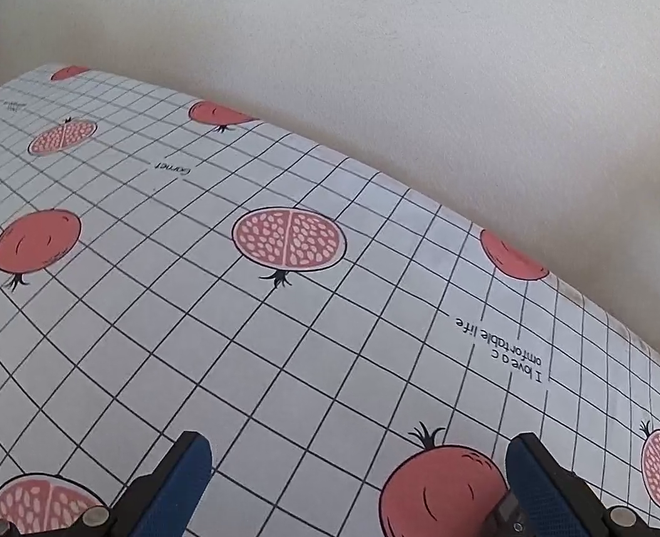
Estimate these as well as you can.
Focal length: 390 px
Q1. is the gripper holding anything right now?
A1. no, there's nothing between its fingers.

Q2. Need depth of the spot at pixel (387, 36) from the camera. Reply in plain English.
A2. Somewhere near 31.4 cm.

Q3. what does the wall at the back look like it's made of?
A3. it looks like plain painted plaster or something similar.

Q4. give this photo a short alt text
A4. open gripper above a pomegranate-print grid surface

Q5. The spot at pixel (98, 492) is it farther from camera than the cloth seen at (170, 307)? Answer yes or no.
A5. no

